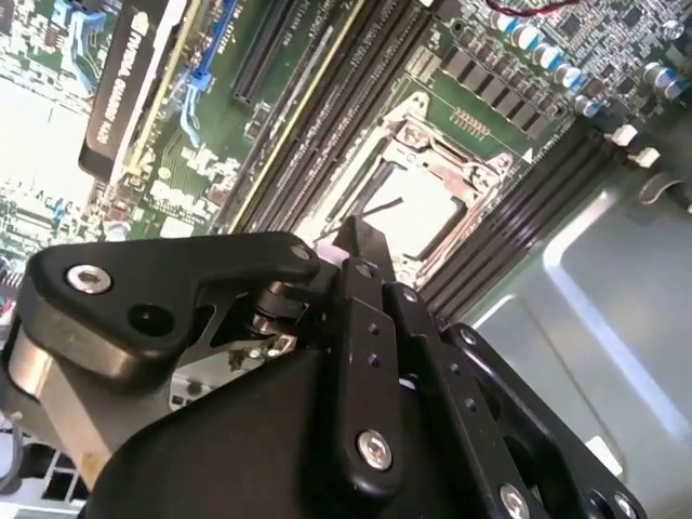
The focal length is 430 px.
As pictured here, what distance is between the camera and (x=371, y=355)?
0.082m

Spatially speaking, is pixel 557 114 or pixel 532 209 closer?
pixel 557 114

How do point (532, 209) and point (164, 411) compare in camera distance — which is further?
point (532, 209)

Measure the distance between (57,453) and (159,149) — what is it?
0.181m

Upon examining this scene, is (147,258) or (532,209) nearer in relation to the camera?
(147,258)

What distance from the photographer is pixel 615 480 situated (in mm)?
87

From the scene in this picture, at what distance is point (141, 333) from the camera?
0.211 ft

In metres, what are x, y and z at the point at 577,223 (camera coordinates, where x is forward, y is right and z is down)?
(0.239, 0.131, -0.020)

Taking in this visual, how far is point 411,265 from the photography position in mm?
239

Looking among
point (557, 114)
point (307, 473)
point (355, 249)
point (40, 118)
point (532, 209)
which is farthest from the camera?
point (532, 209)

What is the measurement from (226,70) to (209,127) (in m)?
0.026

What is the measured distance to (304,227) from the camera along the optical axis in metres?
0.222

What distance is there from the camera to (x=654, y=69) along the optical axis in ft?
0.618

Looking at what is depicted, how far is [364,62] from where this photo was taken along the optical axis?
17.6cm

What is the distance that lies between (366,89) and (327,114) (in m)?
0.020

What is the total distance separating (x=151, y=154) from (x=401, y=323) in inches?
5.74

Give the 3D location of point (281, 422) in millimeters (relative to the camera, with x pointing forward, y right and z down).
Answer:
(67, -10, 26)

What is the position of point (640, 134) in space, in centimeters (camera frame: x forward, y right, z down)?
(19.9, 13.9, -5.9)

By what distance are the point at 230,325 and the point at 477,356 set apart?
0.062 m

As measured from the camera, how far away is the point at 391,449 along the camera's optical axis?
0.064 m

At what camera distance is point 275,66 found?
174mm

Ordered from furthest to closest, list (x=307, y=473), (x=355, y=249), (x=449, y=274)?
1. (x=449, y=274)
2. (x=355, y=249)
3. (x=307, y=473)

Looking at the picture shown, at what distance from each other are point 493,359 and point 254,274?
0.066 m
